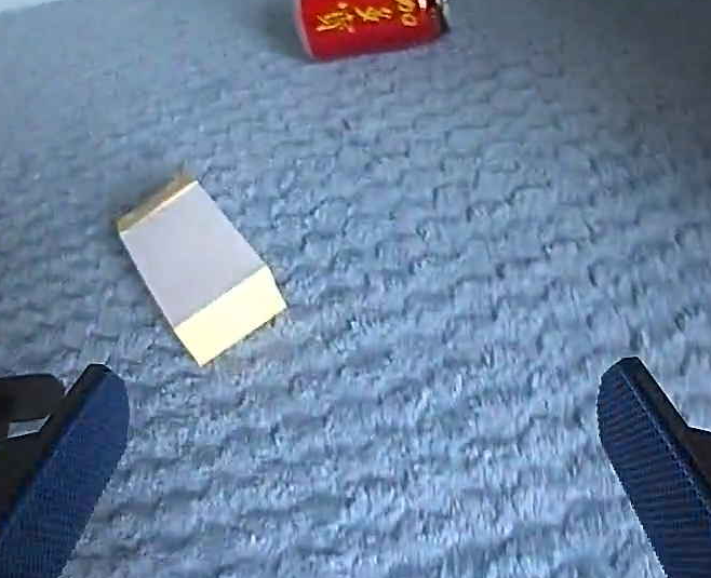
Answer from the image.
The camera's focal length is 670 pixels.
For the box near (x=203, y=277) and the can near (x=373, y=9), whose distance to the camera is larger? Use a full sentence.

Measured from the camera, the farther of the box near (x=203, y=277) and the can near (x=373, y=9) is the can.

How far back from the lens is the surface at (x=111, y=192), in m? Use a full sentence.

From where the picture was taken, the surface at (x=111, y=192) is about 0.471 metres away.

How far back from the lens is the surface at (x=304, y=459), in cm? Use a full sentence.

In camera coordinates, the surface at (x=304, y=459) has a depth of 31.2 centimetres.

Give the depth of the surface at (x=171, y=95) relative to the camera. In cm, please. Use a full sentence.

Measured from the camera, the surface at (x=171, y=95) is 53.1 centimetres away.

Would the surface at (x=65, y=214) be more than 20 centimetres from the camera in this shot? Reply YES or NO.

YES.

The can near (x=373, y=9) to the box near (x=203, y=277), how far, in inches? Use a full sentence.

A straight line from the can near (x=373, y=9) to the box near (x=203, y=277) would be 9.3 inches long.

